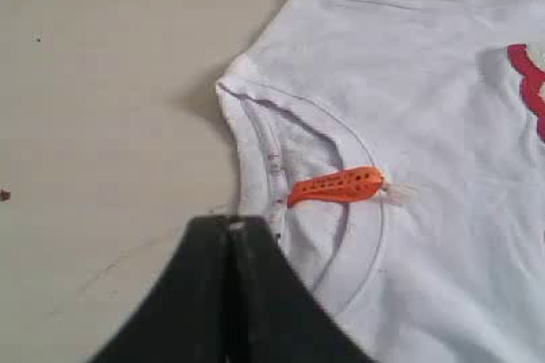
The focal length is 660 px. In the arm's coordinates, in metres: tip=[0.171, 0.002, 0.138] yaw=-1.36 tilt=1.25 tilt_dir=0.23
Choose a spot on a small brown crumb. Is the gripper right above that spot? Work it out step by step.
Small brown crumb: at (4, 193)
Where the gripper would land: below the image
Offset right in the image ≈ -0.138 m
Offset up in the image ≈ 0.189 m
Image right, in the arm's axes = (cos(yaw), sin(yaw)) = (cos(-1.36), sin(-1.36)) = (0.209, -0.978)
Image up, in the arm's axes = (-sin(yaw), cos(yaw)) = (0.978, 0.209)
Move = offset right × image right + offset up × image up = -0.138 × (0.209, -0.978) + 0.189 × (0.978, 0.209) = (0.156, 0.174) m
Target = tip + move = (0.171, 0.002) + (0.156, 0.174) = (0.327, 0.176) m
Length of the move = √(0.156² + 0.174²) = 0.234 m
Lined up (within 0.02 m)? 0.234 ≥ 0.02, so no
